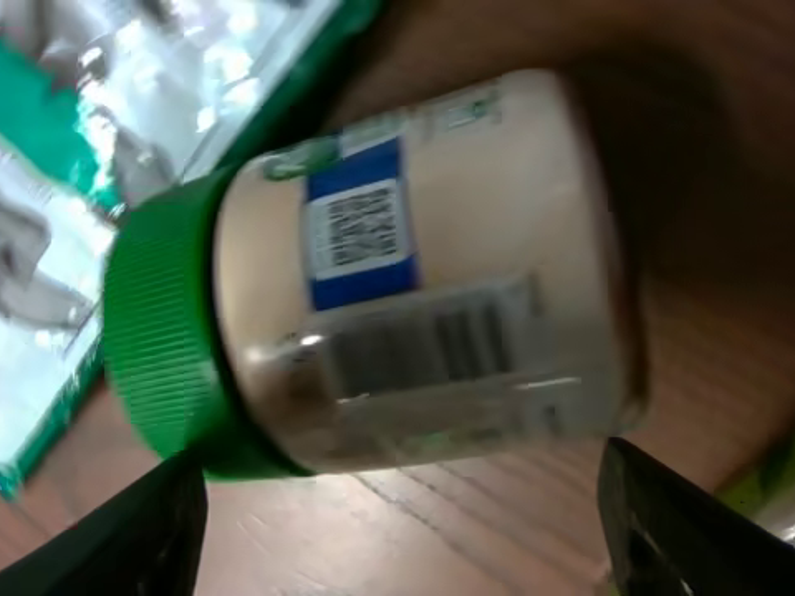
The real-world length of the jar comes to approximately 83 mm.
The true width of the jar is 55 mm.
